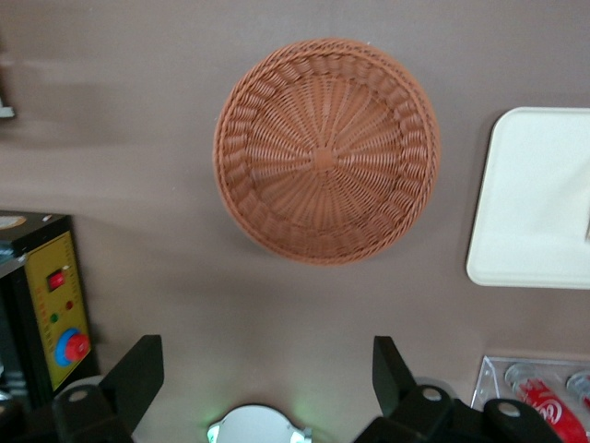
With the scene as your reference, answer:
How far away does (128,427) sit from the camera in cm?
11.5

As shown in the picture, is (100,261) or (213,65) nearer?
(213,65)

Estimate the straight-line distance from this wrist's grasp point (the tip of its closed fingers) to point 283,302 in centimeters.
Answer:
44.7

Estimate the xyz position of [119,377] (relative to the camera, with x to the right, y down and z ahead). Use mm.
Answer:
(-58, 49, 115)

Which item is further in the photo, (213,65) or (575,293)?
(575,293)

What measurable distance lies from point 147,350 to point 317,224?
418 millimetres

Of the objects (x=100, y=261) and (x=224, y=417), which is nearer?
(x=100, y=261)

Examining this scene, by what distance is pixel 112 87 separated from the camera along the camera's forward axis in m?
0.500

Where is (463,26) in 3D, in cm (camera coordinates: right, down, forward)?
(21.1, -25.5, 45.3)

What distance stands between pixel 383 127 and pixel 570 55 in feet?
0.815

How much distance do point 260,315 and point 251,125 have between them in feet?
1.036

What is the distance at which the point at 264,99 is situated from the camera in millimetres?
474

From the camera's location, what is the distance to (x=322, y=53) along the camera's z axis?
419mm

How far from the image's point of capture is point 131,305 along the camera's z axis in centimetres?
62.2

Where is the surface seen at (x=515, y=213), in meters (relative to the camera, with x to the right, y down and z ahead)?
(0.325, -0.019, 0.529)

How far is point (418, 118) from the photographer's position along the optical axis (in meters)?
0.444

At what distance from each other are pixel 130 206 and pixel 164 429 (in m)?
0.470

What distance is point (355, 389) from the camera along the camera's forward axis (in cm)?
65.8

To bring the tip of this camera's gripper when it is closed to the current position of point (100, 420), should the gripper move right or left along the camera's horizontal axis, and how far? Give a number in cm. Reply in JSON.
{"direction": "left", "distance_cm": 3.9}

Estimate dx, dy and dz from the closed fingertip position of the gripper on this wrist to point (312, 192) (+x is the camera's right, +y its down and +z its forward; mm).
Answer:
(35, -102, 361)

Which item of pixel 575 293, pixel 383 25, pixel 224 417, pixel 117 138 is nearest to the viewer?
pixel 383 25

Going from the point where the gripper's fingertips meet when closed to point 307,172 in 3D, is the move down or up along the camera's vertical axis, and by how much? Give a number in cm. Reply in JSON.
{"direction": "up", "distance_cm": 13.0}

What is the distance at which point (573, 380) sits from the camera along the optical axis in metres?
0.614

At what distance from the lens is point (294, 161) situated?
511mm

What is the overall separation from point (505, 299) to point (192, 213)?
0.524 meters

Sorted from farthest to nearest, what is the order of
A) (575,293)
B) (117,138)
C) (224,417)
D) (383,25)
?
1. (224,417)
2. (575,293)
3. (117,138)
4. (383,25)

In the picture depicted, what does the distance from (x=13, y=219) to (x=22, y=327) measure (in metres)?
0.163
